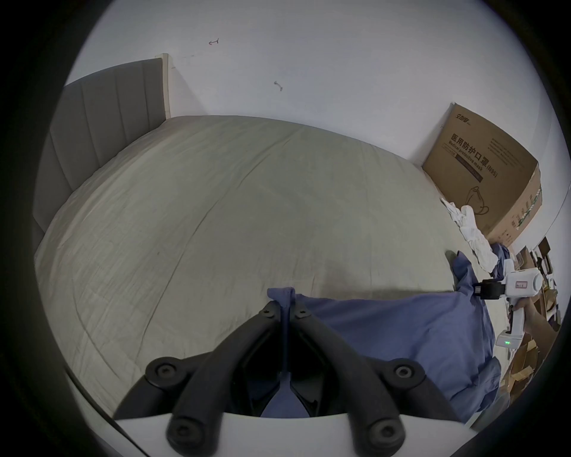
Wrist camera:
point (377, 109) z-depth: 61.1cm.
point (304, 267) or point (312, 206) in front: Point (304, 267).
deeper of point (272, 254) and point (244, 333): Point (272, 254).
point (386, 271) camera distance: 24.8cm.
point (387, 254) distance to camera: 27.1cm.
d(point (386, 271), point (272, 254)): 19.2cm.
